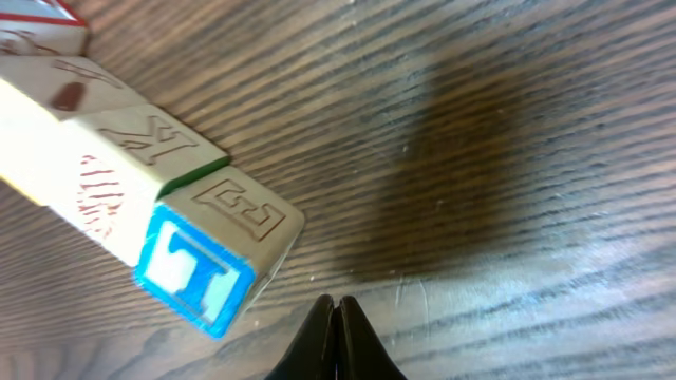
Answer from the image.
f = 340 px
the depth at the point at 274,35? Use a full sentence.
The distance between the lens and the point at 274,35 is 3.5 inches.
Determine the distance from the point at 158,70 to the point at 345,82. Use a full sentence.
The segment joining the point at 158,70 and the point at 345,82 has a length of 2.3 inches.
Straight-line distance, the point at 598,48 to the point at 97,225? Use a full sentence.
A string stretched from the point at 598,48 to the point at 97,225 would measure 4.9 inches.
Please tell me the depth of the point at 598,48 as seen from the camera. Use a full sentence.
Measured from the camera, the point at 598,48 is 2.7 inches away.
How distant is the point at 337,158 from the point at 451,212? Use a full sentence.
The distance from the point at 451,212 to the point at 337,158 is 1.3 inches.
